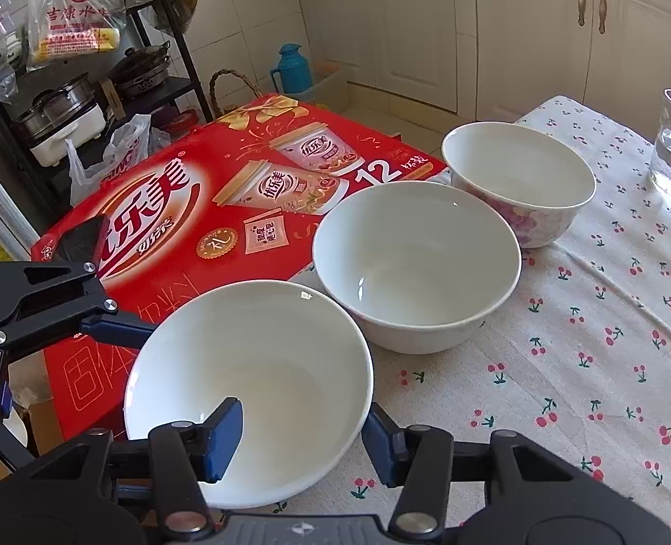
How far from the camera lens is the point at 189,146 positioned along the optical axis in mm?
477

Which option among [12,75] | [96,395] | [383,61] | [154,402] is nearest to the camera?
[154,402]

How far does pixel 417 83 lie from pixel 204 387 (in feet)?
4.883

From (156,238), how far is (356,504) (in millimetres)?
314

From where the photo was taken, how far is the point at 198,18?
4.052 ft

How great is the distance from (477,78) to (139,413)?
137.0 cm

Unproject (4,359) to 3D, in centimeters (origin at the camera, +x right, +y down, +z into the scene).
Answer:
(-14.1, 3.3, 11.9)

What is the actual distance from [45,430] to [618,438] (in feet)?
2.138

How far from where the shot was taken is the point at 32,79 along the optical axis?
0.897m

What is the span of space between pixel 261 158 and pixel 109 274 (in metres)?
0.209

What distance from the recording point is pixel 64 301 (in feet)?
0.556

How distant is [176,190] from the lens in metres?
0.417

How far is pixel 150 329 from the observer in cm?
16.7

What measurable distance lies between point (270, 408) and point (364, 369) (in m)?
0.049

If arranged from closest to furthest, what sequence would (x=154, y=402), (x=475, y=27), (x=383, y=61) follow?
1. (x=154, y=402)
2. (x=475, y=27)
3. (x=383, y=61)

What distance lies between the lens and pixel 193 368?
0.541 ft

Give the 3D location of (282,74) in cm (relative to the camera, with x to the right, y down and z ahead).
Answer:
(-19.6, -80.5, 142.3)

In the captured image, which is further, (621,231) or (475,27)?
(475,27)

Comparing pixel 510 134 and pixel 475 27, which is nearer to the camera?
pixel 510 134

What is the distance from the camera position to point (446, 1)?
102.1 centimetres

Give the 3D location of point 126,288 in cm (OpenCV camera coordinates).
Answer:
(-19.1, 1.1, 32.4)

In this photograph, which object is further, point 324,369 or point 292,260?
point 292,260

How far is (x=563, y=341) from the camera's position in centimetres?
20.8
